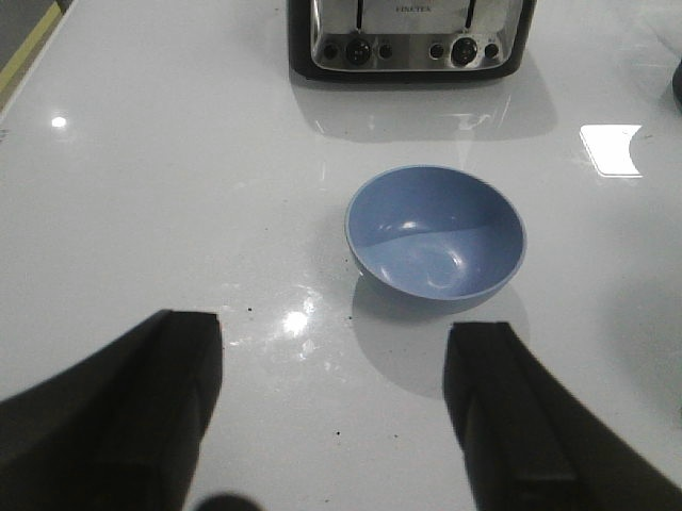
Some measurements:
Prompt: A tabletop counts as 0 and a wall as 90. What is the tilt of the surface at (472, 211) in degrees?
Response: 64

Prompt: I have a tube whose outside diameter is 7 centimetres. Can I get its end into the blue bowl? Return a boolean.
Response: true

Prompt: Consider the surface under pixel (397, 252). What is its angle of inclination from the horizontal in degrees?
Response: 4

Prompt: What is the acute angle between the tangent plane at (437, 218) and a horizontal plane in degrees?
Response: 49

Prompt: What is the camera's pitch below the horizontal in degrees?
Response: 52

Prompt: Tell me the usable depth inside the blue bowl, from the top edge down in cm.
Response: 5

